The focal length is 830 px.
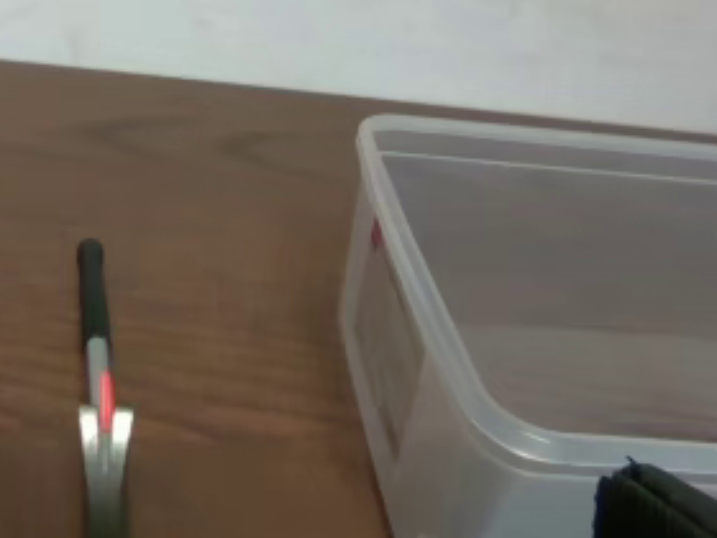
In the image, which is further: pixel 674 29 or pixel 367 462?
pixel 674 29

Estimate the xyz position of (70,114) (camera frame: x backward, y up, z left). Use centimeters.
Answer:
(-51.5, 10.1, 18.7)

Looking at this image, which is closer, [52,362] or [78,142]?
[52,362]

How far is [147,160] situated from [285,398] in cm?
20.6

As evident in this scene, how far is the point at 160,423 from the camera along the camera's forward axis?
0.323 m

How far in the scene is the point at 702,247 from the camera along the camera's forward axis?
429mm

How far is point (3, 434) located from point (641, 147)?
11.55 inches

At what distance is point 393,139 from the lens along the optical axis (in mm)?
350

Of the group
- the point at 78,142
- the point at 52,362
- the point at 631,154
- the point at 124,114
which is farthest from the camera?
the point at 124,114

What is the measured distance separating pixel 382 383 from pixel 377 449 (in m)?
0.031

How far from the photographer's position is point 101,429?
239 mm

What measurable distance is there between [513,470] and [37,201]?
30.5 cm

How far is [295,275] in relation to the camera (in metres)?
0.428

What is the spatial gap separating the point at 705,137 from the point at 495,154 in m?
0.376

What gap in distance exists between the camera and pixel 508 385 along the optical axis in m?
0.395

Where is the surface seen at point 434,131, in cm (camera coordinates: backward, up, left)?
(-35.6, 5.7, -3.0)

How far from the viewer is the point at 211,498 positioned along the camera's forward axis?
0.990ft

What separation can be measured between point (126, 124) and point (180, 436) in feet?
0.882

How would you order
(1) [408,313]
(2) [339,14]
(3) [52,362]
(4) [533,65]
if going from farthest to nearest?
1. (4) [533,65]
2. (2) [339,14]
3. (3) [52,362]
4. (1) [408,313]

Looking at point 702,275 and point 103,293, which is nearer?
point 103,293

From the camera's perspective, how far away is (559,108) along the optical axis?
65.4cm

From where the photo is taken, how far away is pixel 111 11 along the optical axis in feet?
1.786

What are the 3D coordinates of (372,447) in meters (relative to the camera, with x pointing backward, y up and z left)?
(-0.334, -0.068, -0.003)
